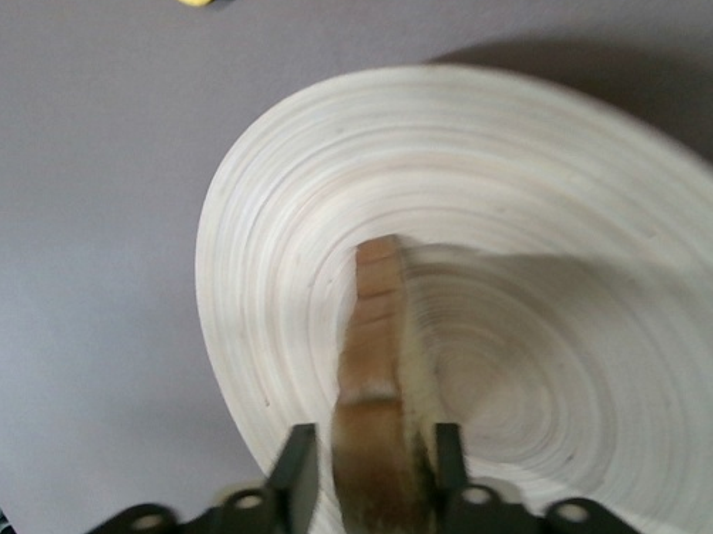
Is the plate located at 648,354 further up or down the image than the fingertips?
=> up
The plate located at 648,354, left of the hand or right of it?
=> right
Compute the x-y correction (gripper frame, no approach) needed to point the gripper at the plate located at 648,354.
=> 3.6 in to the right / 0.9 in up
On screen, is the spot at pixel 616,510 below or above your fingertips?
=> below
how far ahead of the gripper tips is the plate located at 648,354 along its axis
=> around 0.9 in
